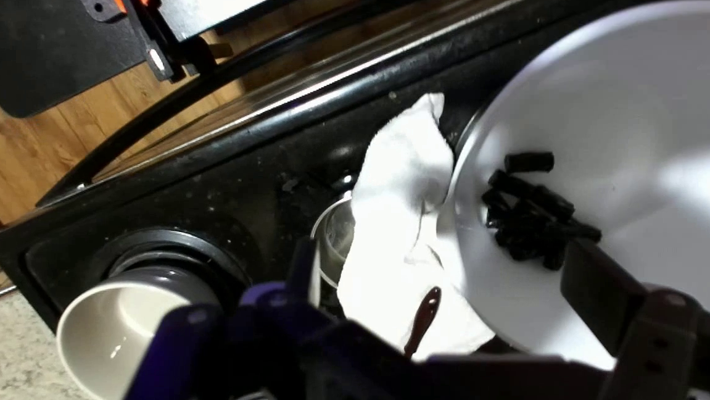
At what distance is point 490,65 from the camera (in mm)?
422

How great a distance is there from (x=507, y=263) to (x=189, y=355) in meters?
0.414

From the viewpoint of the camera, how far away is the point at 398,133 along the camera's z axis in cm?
42.2

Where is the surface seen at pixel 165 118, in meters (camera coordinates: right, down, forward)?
(-0.202, -0.087, 0.483)

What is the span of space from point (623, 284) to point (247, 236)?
0.408m

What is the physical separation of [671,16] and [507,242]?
239mm

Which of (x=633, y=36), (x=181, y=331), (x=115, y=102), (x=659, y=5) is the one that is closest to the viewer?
(x=181, y=331)

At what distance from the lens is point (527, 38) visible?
16.27 inches

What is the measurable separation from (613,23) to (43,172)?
1.698 metres

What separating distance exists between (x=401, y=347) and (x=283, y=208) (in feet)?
0.622

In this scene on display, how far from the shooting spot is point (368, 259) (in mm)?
436

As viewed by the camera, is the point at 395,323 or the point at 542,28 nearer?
the point at 542,28

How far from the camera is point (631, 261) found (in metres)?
0.450

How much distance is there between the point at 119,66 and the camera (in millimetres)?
451

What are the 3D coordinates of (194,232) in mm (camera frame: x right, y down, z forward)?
(-172, 35, 484)

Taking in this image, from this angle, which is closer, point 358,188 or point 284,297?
point 284,297

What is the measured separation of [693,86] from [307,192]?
1.146 feet

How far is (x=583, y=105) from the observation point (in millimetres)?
417

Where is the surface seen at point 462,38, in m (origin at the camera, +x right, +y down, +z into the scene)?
(0.099, -0.148, 0.416)

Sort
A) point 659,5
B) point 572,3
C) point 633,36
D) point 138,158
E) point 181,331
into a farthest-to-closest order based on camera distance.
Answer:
point 138,158 > point 572,3 > point 633,36 > point 659,5 > point 181,331

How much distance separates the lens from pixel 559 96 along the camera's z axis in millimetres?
411

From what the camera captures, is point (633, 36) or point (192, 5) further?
point (192, 5)

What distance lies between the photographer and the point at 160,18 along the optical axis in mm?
429
